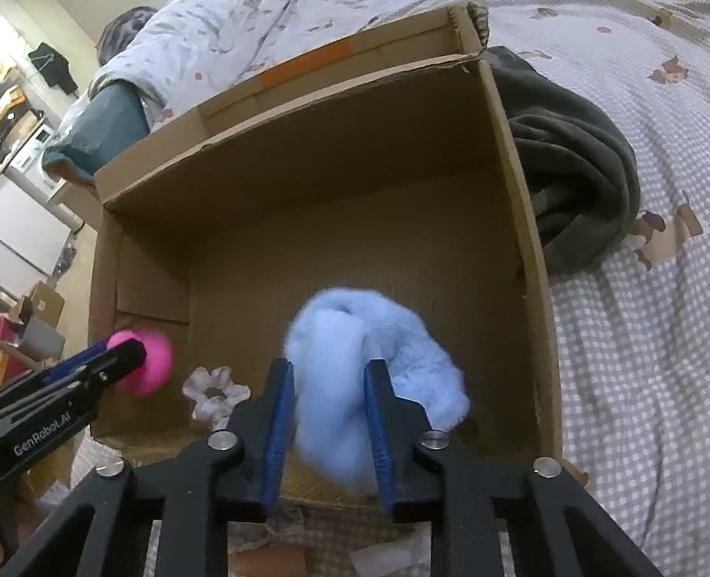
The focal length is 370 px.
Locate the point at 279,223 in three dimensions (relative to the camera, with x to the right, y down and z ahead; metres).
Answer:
(-0.060, -0.052, 0.288)

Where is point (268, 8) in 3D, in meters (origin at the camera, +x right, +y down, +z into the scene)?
(-0.250, -0.860, 0.875)

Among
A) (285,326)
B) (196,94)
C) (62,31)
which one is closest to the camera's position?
(285,326)

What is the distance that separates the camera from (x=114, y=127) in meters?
0.528

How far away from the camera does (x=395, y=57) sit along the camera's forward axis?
286mm

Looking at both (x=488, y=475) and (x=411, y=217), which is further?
(x=411, y=217)

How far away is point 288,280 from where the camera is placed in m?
0.275

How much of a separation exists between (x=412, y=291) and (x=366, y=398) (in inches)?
5.44

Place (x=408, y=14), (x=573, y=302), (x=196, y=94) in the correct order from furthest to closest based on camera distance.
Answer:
(x=196, y=94) > (x=408, y=14) > (x=573, y=302)

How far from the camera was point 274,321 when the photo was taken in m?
0.273

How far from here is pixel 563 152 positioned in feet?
0.616

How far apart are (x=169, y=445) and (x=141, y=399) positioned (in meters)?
0.059

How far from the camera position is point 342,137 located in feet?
0.637

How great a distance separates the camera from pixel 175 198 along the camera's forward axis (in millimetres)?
240

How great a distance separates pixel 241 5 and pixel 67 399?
1.349 metres

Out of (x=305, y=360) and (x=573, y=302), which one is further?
(x=573, y=302)

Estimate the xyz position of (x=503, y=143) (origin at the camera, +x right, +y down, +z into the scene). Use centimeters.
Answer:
(6.1, -5.8, 13.2)

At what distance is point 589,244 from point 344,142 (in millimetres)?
165

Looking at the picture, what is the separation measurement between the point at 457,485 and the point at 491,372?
0.498ft

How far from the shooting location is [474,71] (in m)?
0.141

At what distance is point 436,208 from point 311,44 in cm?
66.9

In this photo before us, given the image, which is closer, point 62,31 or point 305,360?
point 305,360

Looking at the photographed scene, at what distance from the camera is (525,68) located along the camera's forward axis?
233 millimetres
